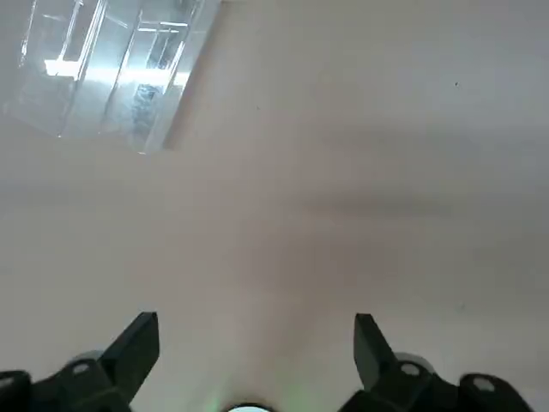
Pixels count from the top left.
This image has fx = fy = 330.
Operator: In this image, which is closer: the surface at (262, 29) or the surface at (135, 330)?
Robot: The surface at (135, 330)
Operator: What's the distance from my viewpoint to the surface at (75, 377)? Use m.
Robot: 0.093 m
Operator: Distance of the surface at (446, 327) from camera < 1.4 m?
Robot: Yep
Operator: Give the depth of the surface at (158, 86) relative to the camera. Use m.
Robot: 0.498 m
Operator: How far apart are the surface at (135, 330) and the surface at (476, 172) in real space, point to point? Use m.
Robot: 0.564 m
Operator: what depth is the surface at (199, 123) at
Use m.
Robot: 0.514 m
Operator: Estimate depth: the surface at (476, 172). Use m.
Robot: 0.531 m
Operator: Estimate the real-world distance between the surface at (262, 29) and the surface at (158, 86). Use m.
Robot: 0.175 m
